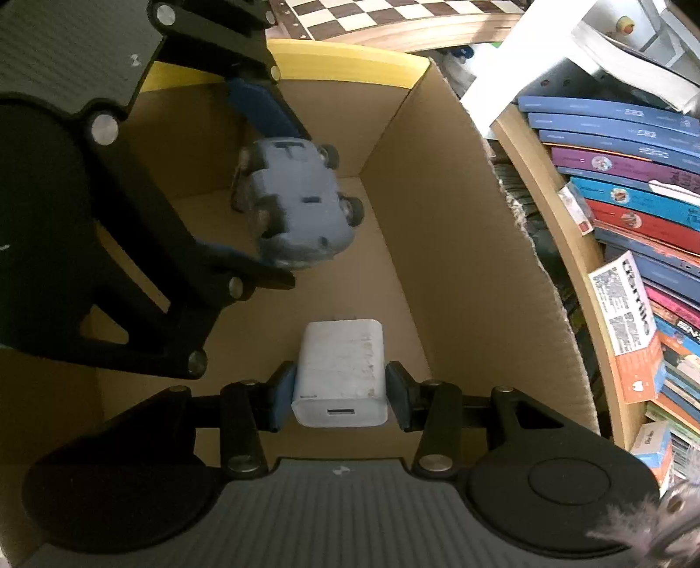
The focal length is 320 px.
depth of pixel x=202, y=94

Approx. 5.0in

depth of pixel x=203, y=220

Approx. 7.8in

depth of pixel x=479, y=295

Approx. 6.0in

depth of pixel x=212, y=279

Approx. 3.5in

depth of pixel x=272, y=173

Approx. 4.8in

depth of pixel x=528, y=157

Approx. 11.2in

